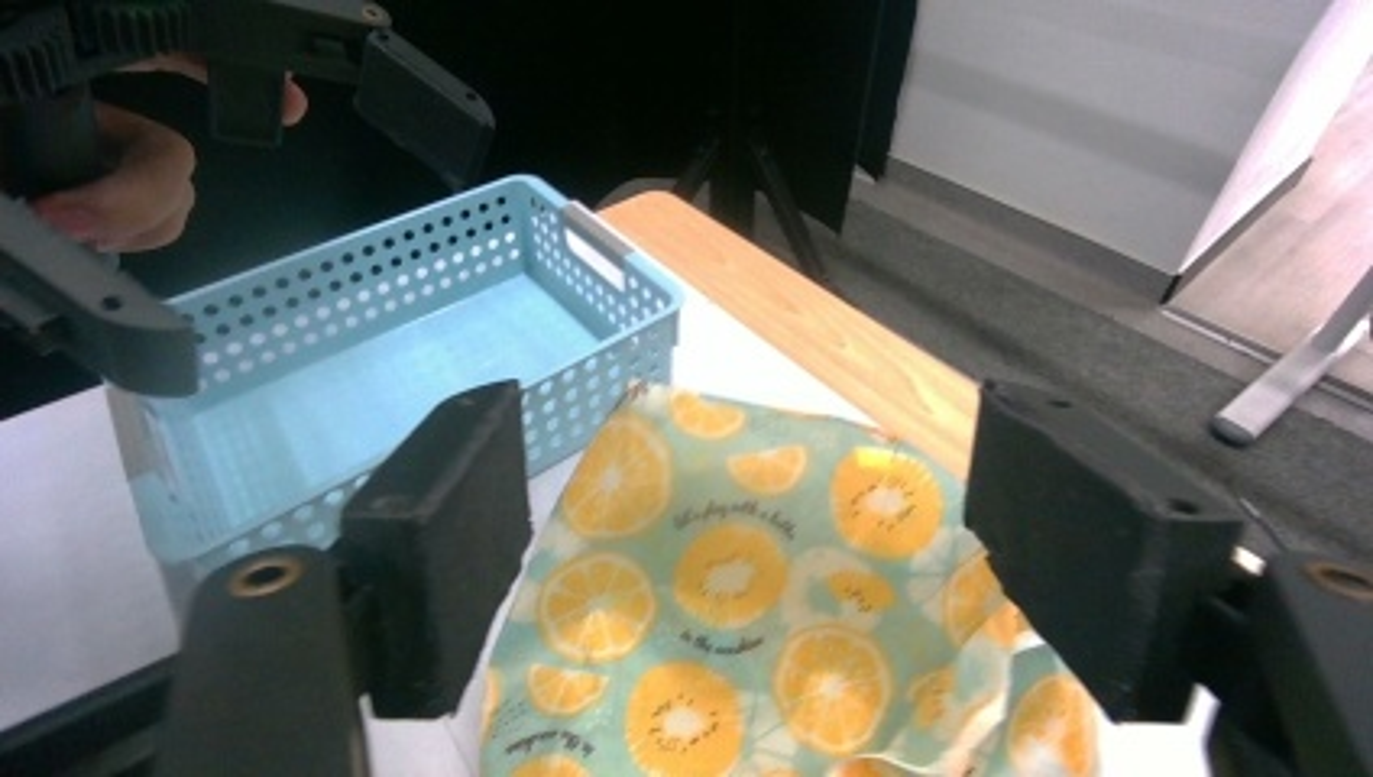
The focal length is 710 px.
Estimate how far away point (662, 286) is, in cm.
42.7
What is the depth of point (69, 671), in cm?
35.1
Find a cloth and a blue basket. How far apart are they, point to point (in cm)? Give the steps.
Cloth: at (765, 626), depth ≈ 29.3 cm
Blue basket: at (487, 289), depth ≈ 56.3 cm
Offset in the image plane ≈ 26.2 cm
Depth offset = 56.3 - 29.3 = 27.0 cm
Total distance = √(offset in the image plane² + depth offset²) = √(26.2² + 27.0²) = 37.6 cm
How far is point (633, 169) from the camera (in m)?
1.463
